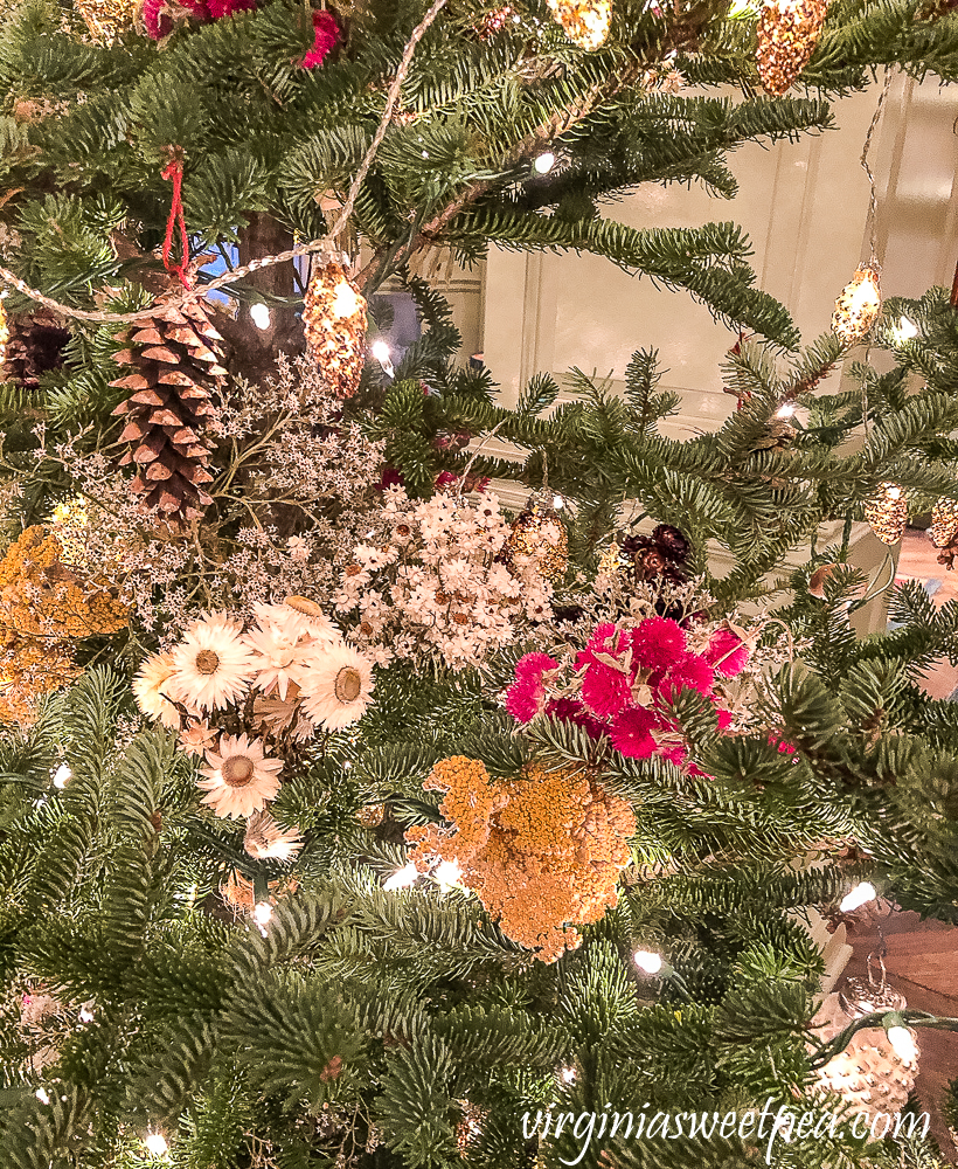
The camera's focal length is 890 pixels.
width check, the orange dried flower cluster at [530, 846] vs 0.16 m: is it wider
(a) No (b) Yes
a
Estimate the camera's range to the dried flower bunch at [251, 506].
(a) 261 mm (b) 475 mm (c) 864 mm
b
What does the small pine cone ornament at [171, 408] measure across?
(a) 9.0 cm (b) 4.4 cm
b
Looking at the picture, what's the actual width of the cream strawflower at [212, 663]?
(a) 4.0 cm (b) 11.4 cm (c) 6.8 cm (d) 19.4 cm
a
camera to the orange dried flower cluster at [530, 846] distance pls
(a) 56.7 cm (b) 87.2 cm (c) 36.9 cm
c
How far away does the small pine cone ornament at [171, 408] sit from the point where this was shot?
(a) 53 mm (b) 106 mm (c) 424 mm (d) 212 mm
c
